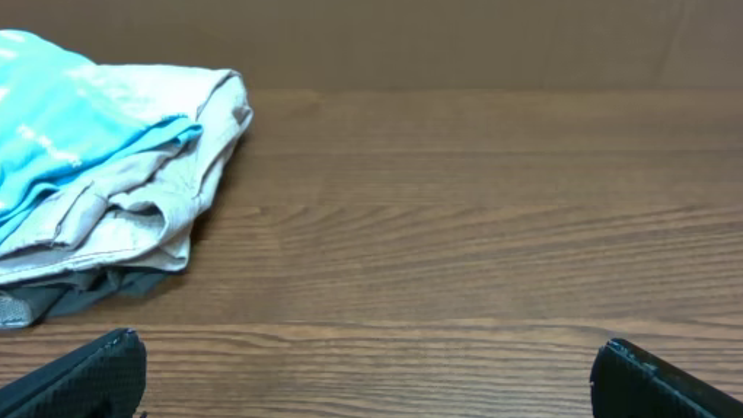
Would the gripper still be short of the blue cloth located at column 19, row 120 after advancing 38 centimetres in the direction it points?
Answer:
No
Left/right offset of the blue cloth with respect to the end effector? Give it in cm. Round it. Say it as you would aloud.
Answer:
Twenty-five centimetres to the left
